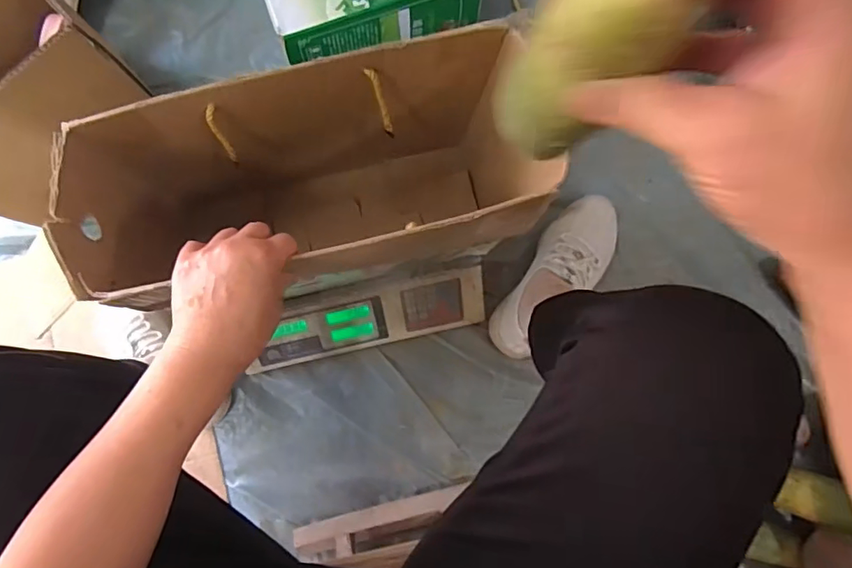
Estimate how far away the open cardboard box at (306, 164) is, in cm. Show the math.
Edge pixels: (64, 275), (569, 164)
Actual size ≈ 52.0 cm
Size in the image = √((569 − 64)² + (275 − 164)²) = 517 px
Focal length ≈ 520 px
Distance = focal length × actual size ÷ size in the image = 520 × 52.0 ÷ 517 = 52.3 cm
